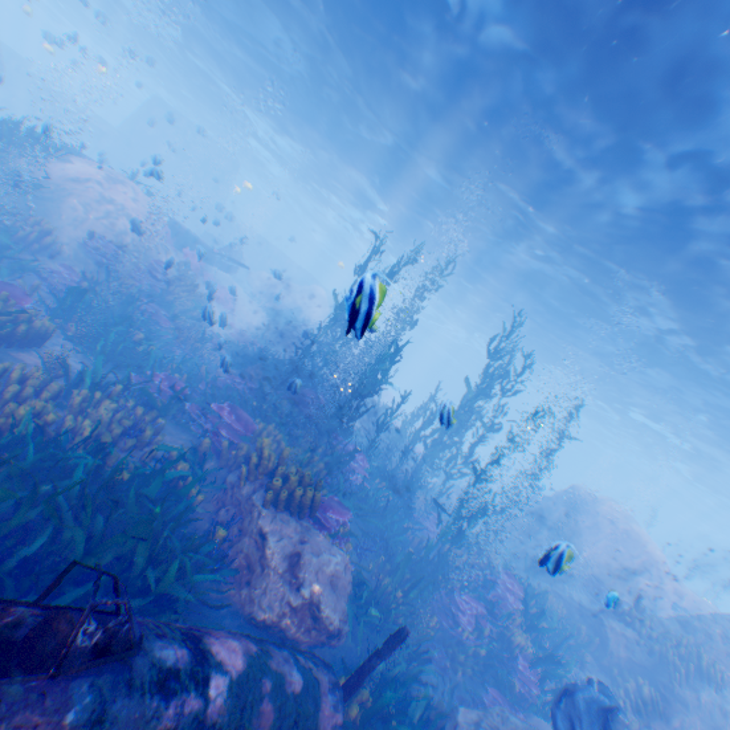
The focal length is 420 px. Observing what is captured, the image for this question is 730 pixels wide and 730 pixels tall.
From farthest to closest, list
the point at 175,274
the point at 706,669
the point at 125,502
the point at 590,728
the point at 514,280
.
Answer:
1. the point at 514,280
2. the point at 175,274
3. the point at 706,669
4. the point at 590,728
5. the point at 125,502

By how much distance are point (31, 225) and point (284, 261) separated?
105 ft

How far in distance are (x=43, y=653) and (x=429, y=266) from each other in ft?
114

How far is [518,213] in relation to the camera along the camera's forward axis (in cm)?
1771

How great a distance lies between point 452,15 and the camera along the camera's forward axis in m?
10.8

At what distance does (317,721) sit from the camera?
4650mm

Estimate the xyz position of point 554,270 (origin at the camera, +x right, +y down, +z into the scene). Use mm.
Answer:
(9317, -4667, 20228)

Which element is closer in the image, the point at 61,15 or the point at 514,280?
the point at 514,280

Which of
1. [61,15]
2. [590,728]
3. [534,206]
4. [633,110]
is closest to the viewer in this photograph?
[590,728]

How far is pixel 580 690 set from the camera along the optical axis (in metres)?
7.27

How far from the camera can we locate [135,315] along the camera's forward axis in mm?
13475

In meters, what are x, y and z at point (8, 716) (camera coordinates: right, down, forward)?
(-1.92, 1.89, 2.48)

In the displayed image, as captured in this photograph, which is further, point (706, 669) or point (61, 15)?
point (61, 15)

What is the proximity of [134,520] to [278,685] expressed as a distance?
279cm

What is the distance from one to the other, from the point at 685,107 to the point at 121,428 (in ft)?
44.5

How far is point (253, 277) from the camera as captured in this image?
119ft

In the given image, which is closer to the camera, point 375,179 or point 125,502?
point 125,502

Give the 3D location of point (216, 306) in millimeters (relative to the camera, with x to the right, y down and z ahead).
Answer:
(-8467, -3423, 24508)

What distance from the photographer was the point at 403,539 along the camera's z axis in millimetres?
13520

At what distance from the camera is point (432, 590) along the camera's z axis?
11.4 metres

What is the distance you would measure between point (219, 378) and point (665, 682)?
15.0 metres

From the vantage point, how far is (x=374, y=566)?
35.8 feet

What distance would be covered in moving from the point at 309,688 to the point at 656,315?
19.1 m
